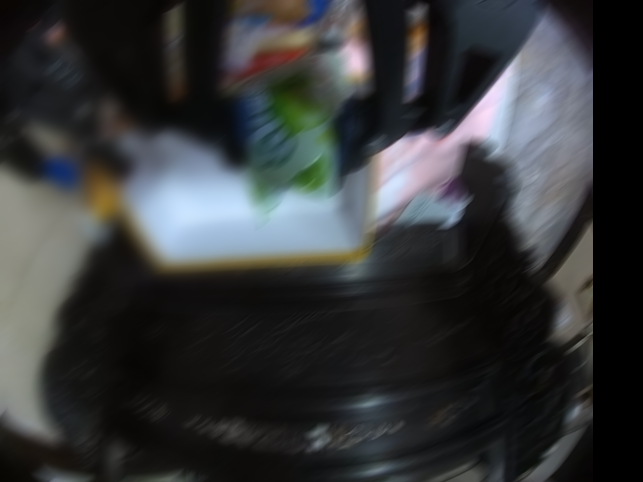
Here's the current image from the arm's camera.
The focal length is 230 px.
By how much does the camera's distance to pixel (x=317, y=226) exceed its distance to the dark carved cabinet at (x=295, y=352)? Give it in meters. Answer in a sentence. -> It's 0.069 m deeper.
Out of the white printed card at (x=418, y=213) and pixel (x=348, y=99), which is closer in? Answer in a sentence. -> It's pixel (x=348, y=99).
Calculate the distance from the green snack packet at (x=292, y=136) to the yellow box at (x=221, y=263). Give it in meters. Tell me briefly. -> Straight line: 0.273 m.
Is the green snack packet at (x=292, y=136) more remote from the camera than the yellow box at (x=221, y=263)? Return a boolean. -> false
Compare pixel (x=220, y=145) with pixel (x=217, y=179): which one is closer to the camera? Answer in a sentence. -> That's pixel (x=220, y=145).
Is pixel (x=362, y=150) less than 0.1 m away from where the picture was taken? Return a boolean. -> true
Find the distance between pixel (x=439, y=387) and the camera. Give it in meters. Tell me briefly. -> Somewhere near 0.215 m.
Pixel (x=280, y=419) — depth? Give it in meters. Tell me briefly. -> 0.221 m or so.
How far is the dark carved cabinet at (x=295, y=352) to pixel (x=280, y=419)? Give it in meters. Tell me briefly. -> Straight line: 0.096 m.
